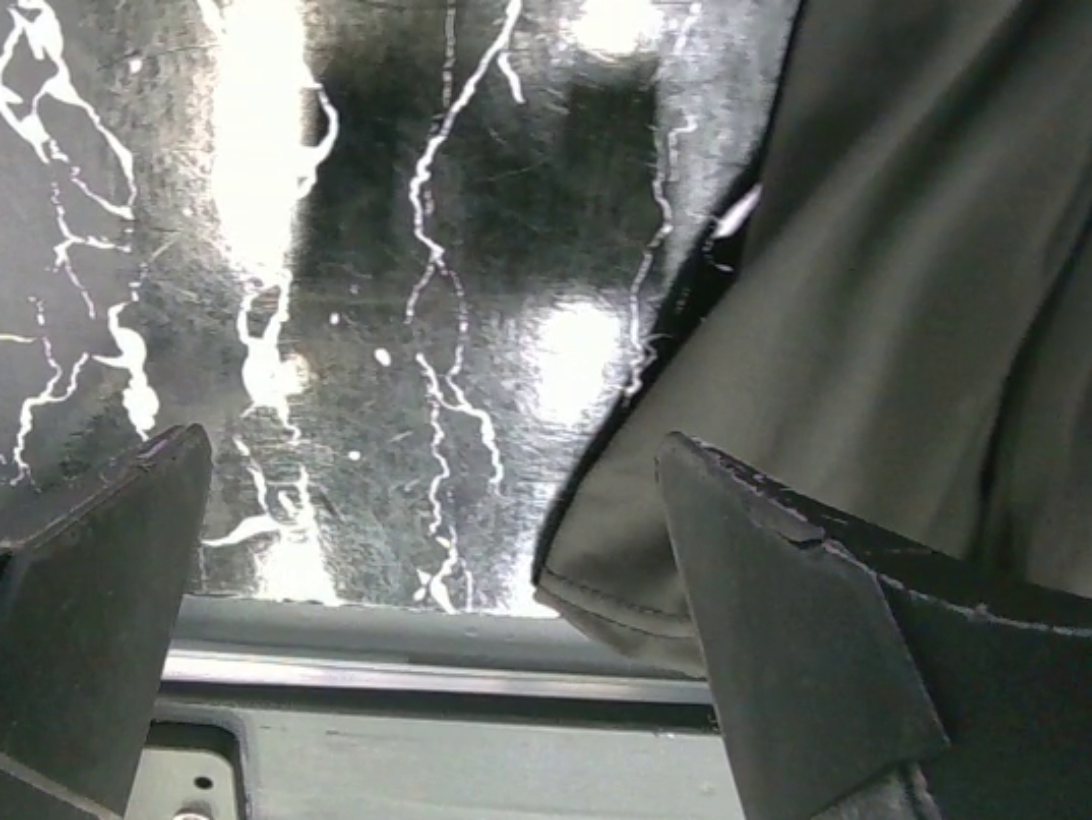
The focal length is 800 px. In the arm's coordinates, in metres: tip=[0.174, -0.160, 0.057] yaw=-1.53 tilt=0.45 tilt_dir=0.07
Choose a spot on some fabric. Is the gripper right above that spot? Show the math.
Fabric: pixel (891, 359)
Where the gripper would land: (439, 346)
Offset right in the picture: about 0.105 m
Offset up in the picture: about 0.004 m
Picture right, in the arm's axes = (cos(yaw), sin(yaw)) = (cos(-1.53), sin(-1.53)) = (0.041, -0.999)
Picture up, in the arm's axes = (-sin(yaw), cos(yaw)) = (0.999, 0.041)
Move = offset right * picture right + offset up * picture up = 0.105 * (0.041, -0.999) + 0.004 * (0.999, 0.041) = (0.008, -0.105) m
Target = tip + move = (0.174, -0.160) + (0.008, -0.105) = (0.182, -0.265) m
Length of the move = sqrt(0.008^2 + (-0.105)^2) = 0.105 m
Lined up (within 0.02 m)? 0.105 >= 0.02, so no
